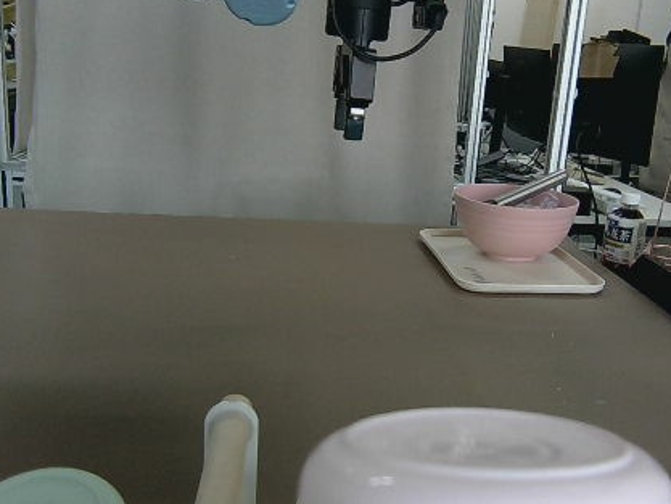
which farther the surface at x=246, y=353 vs the surface at x=557, y=271 = surface at x=557, y=271
d(the surface at x=65, y=50, the surface at x=530, y=271) (cm) = 125.6
camera range to the surface at x=530, y=271 (cm) = 108.1
lens-to-surface at x=65, y=50 distance (cm) = 178.6
depth reading for the surface at x=359, y=0 (cm) = 81.2
